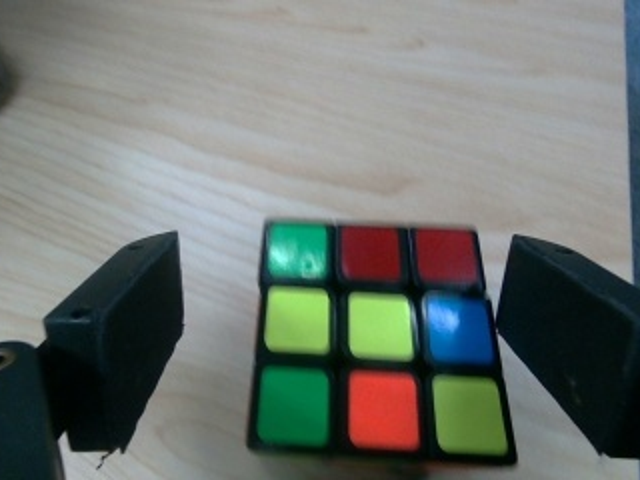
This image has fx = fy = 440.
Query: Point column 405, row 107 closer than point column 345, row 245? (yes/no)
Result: no
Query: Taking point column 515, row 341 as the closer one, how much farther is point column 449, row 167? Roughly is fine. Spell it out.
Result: four inches
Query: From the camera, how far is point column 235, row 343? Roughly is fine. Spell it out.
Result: six inches
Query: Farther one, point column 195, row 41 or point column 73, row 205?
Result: point column 195, row 41
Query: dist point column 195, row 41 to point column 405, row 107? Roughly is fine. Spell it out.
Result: five inches
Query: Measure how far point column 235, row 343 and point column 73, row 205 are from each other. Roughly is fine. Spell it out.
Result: four inches
